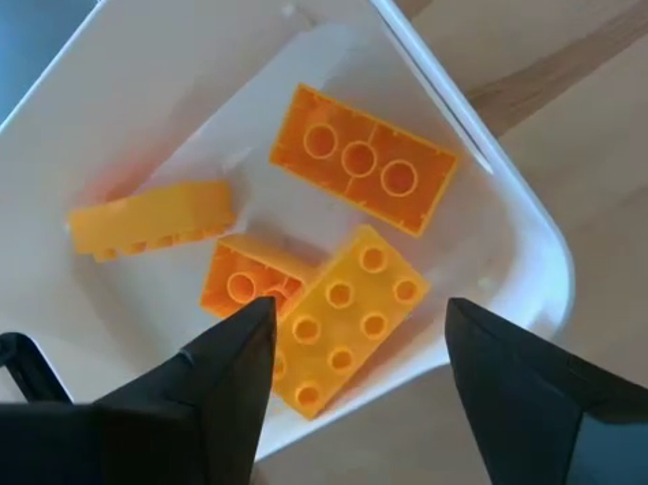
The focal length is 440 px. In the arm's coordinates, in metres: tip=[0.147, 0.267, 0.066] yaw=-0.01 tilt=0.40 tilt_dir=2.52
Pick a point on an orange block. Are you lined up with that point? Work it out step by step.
Orange block: at (344, 150)
Spot straight below the gripper: (399, 286)
Error right in the picture ≈ -0.023 m
Error up in the picture ≈ 0.047 m
Picture right, in the arm's axes = (cos(yaw), sin(yaw)) = (cos(-0.01), sin(-0.01)) = (1.000, -0.010)
Picture up, in the arm's axes = (-sin(yaw), cos(yaw)) = (0.010, 1.000)
Move = error right × picture right + error up × picture up = -0.023 × (1.000, -0.010) + 0.047 × (0.010, 1.000) = (-0.023, 0.047) m
Goal = tip + move = (0.147, 0.267) + (-0.023, 0.047) = (0.124, 0.314) m
Length of the move = √((-0.023)² + 0.047²) = 0.052 m
Lined up (within 0.02 m)? 0.052 ≥ 0.02, so no
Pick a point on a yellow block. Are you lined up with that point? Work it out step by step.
Yellow block: at (366, 292)
Spot straight below the gripper: (399, 286)
Error right in the picture ≈ -0.011 m
Error up in the picture ≈ -0.002 m
Picture right, in the arm's axes = (cos(yaw), sin(yaw)) = (cos(-0.01), sin(-0.01)) = (1.000, -0.010)
Picture up, in the arm's axes = (-sin(yaw), cos(yaw)) = (0.010, 1.000)
Move = error right × picture right + error up × picture up = -0.011 × (1.000, -0.010) + (-0.002) × (0.010, 1.000) = (-0.011, -0.002) m
Goal = tip + move = (0.147, 0.267) + (-0.011, -0.002) = (0.136, 0.265) m
Length of the move = √((-0.011)² + (-0.002)²) = 0.011 m
Lined up (within 0.02 m)? 0.011 < 0.02, so yes
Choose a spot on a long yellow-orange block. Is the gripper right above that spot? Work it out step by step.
Long yellow-orange block: at (180, 213)
Spot straight below the gripper: (399, 286)
Error right in the picture ≈ -0.089 m
Error up in the picture ≈ 0.023 m
Picture right, in the arm's axes = (cos(yaw), sin(yaw)) = (cos(-0.01), sin(-0.01)) = (1.000, -0.010)
Picture up, in the arm's axes = (-sin(yaw), cos(yaw)) = (0.010, 1.000)
Move = error right × picture right + error up × picture up = -0.089 × (1.000, -0.010) + 0.023 × (0.010, 1.000) = (-0.089, 0.024) m
Goal = tip + move = (0.147, 0.267) + (-0.089, 0.024) = (0.058, 0.291) m
Length of the move = √((-0.089)² + 0.024²) = 0.092 m
Lined up (within 0.02 m)? 0.092 ≥ 0.02, so no
